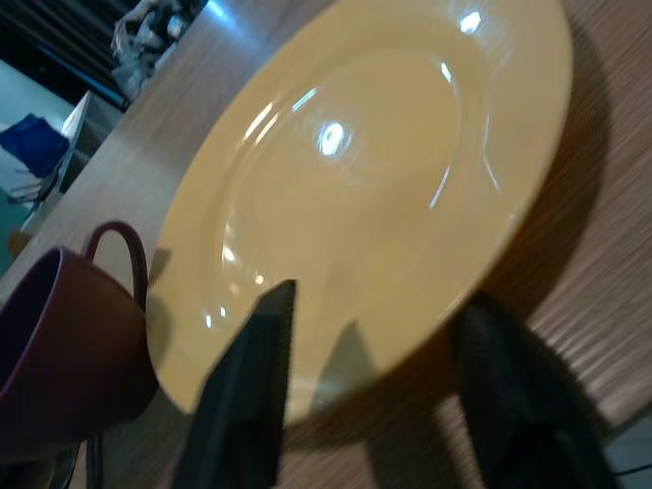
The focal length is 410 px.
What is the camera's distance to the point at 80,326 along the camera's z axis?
180 millimetres

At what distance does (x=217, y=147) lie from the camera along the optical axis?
247 millimetres

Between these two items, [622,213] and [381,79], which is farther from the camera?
[381,79]

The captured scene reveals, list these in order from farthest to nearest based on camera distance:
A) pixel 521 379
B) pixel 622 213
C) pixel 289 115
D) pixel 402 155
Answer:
pixel 289 115, pixel 402 155, pixel 622 213, pixel 521 379

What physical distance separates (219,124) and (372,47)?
10.7 centimetres

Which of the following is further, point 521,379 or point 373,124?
point 373,124

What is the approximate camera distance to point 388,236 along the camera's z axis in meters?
0.137

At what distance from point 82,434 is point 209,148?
0.162m

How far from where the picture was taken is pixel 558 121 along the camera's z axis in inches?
3.61

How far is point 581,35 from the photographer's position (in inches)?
5.24

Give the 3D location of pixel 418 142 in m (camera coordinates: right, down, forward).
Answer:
(0.032, -0.033, 0.143)

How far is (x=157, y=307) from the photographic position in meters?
0.215

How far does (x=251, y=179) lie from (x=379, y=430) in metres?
0.145

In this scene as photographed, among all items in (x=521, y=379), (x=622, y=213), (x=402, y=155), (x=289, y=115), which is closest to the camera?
(x=521, y=379)

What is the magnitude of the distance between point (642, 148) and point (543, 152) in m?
0.034

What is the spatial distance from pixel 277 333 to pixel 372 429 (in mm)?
57

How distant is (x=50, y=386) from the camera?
168 millimetres

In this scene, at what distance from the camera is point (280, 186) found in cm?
20.6

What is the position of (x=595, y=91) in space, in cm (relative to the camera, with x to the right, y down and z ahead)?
(7.9, -4.3, 12.0)

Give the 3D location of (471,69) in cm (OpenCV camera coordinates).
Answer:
(4.6, -5.4, 13.1)

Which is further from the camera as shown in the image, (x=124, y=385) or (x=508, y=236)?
(x=124, y=385)

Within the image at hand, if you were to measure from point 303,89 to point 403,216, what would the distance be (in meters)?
0.118

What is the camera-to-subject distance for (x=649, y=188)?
0.323 ft
